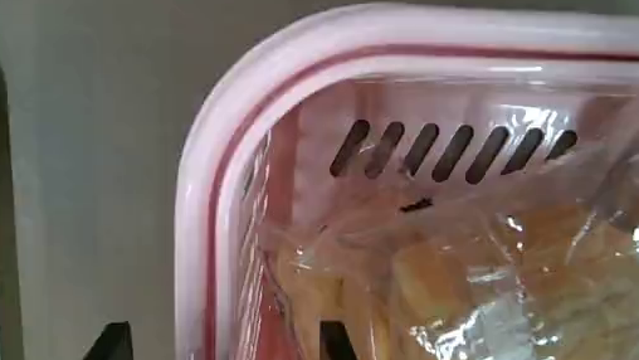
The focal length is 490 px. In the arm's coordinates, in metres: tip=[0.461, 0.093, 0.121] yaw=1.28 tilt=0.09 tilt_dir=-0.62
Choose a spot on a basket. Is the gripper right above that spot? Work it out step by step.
Basket: at (476, 96)
Where the gripper would land: (228, 337)
Gap right in the picture ≈ 0.118 m
Gap up in the picture ≈ 0.069 m
Picture right, in the arm's axes = (cos(yaw), sin(yaw)) = (cos(1.28), sin(1.28)) = (0.287, 0.958)
Picture up, in the arm's axes = (-sin(yaw), cos(yaw)) = (-0.958, 0.287)
Move = gap right × picture right + gap up × picture up = 0.118 × (0.287, 0.958) + 0.069 × (-0.958, 0.287) = (-0.032, 0.133) m
Goal = tip + move = (0.461, 0.093) + (-0.032, 0.133) = (0.429, 0.226) m
Length of the move = √((-0.032)² + 0.133²) = 0.137 m
Lined up (within 0.02 m)? 0.137 ≥ 0.02, so no
